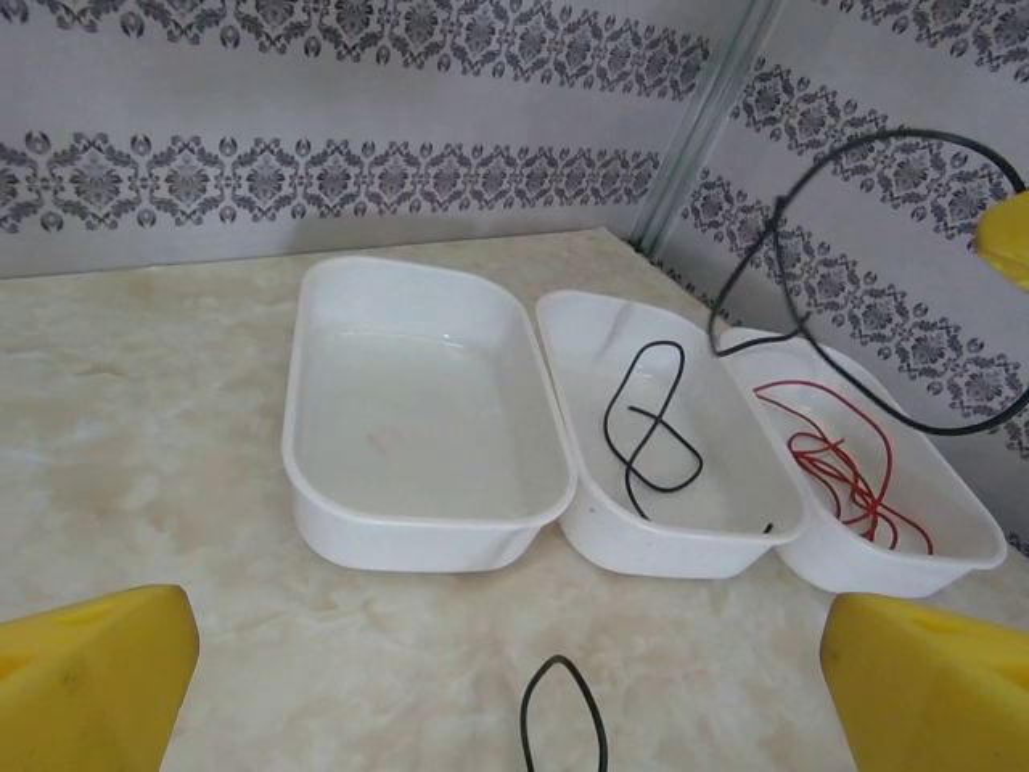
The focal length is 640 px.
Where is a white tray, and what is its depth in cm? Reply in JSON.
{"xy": [426, 446], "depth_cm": 43.3}
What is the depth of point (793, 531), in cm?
37.8
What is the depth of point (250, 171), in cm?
49.8
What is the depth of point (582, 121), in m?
0.68
